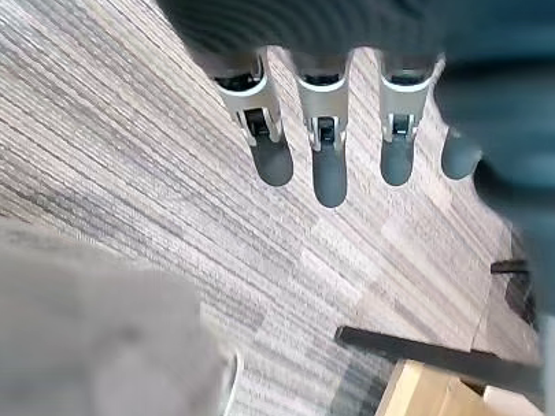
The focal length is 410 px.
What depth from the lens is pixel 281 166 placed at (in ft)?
0.520

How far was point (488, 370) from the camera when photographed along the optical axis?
311 mm

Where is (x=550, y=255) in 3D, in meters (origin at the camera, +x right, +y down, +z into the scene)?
(0.039, 0.006, 0.054)

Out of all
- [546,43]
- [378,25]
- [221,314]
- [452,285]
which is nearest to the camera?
[546,43]

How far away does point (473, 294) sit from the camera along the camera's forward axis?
665 millimetres

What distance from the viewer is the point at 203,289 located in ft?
1.350

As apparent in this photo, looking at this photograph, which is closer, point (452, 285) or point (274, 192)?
point (274, 192)

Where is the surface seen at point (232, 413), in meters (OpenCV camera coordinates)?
(-0.046, 0.208, 0.411)

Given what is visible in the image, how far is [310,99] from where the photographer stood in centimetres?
12.5

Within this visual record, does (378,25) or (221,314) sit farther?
(221,314)

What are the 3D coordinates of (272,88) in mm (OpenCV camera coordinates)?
(-1, -34, 126)

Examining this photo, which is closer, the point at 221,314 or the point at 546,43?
the point at 546,43

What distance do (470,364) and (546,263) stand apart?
1.068 feet

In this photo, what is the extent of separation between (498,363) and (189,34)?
1.100ft

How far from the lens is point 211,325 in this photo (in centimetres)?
41.0

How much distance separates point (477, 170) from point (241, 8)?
0.047 m

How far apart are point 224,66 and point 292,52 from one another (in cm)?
1.9

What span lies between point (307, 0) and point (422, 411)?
45.5cm

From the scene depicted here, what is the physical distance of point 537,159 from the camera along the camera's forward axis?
0.160 feet

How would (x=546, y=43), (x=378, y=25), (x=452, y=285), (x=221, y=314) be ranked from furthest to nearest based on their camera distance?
(x=452, y=285) > (x=221, y=314) > (x=378, y=25) > (x=546, y=43)

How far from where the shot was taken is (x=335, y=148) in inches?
6.07

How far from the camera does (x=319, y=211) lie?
0.512 meters

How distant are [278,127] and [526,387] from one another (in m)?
0.285
